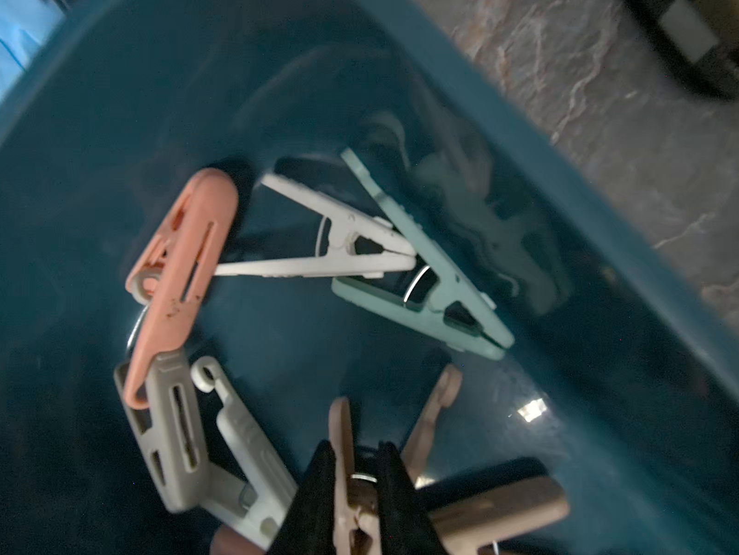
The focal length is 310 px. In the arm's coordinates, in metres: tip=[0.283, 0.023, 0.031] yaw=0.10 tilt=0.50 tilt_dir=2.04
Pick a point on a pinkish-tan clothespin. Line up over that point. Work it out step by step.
Pinkish-tan clothespin: at (343, 432)
Going straight down, the gripper lands at: (371, 427)
Error right in the picture: about -0.009 m
Error up in the picture: about 0.001 m
Picture right, in the arm's axes = (cos(yaw), sin(yaw)) = (cos(0.10), sin(0.10)) = (0.995, 0.100)
Picture up, in the arm's axes = (-sin(yaw), cos(yaw)) = (-0.100, 0.995)
Move = error right * picture right + error up * picture up = -0.009 * (0.995, 0.100) + 0.001 * (-0.100, 0.995) = (-0.009, 0.000) m
Target = tip + move = (0.283, 0.023) + (-0.009, 0.000) = (0.274, 0.023) m
Distance to move = sqrt((-0.009)^2 + 0.000^2) = 0.009 m
Lined up already (within 0.02 m)? 0.009 < 0.02, so yes
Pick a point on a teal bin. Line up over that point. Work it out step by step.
Teal bin: at (76, 144)
Going straight down, the gripper lands at: (371, 427)
Error right in the picture: about -0.060 m
Error up in the picture: about 0.079 m
Picture right, in the arm's axes = (cos(yaw), sin(yaw)) = (cos(0.10), sin(0.10)) = (0.995, 0.100)
Picture up, in the arm's axes = (-sin(yaw), cos(yaw)) = (-0.100, 0.995)
Move = error right * picture right + error up * picture up = -0.060 * (0.995, 0.100) + 0.079 * (-0.100, 0.995) = (-0.068, 0.073) m
Target = tip + move = (0.283, 0.023) + (-0.068, 0.073) = (0.215, 0.096) m
Distance to move = sqrt((-0.068)^2 + 0.073^2) = 0.100 m
Lined up already (within 0.02 m)? 0.100 >= 0.02, so no
